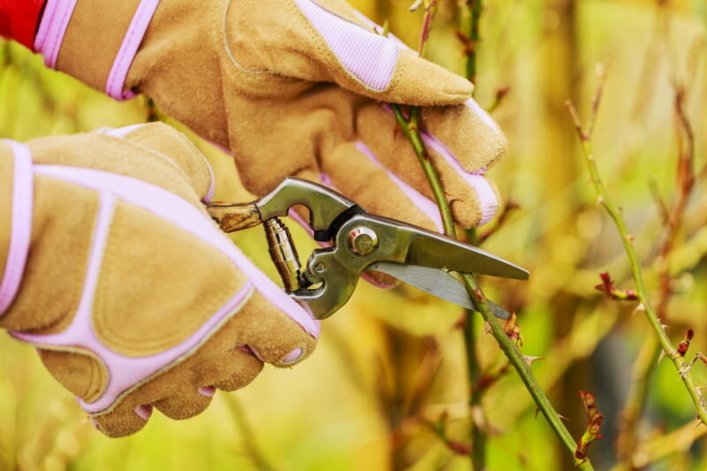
At full length, the metal blade at x=435, y=284 measures close to 6 centimetres.
The pruning shears at x=359, y=249 measures 4 centimetres across.
